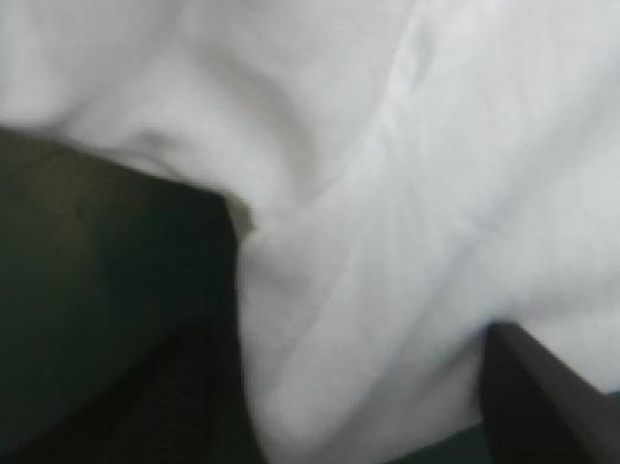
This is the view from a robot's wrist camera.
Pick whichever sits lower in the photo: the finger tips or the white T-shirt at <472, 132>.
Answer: The finger tips.
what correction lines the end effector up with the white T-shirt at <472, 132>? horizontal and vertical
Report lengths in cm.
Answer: 2.1 cm to the right, 4.8 cm up.
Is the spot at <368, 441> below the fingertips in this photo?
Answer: Yes.
